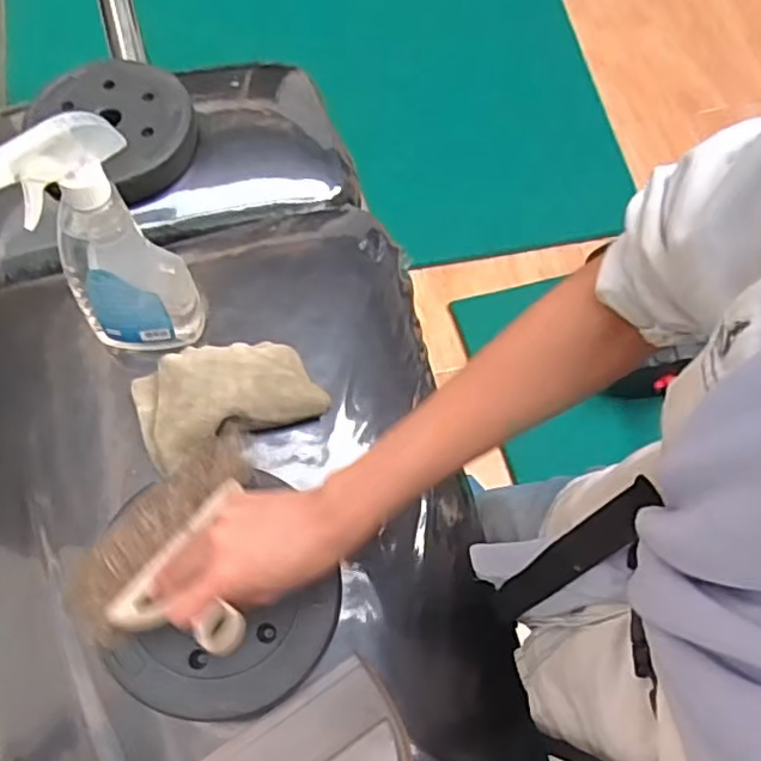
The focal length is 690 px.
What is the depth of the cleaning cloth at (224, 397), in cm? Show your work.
Edges: (138, 425), (304, 364)
Physical size ≈ 14.5 cm
Size in pixels = √((304 − 138)² + (425 − 364)²) = 177 px
Depth = focal length × physical size ÷ size in pixels = 690 × 14.5 ÷ 177 = 56.5 cm
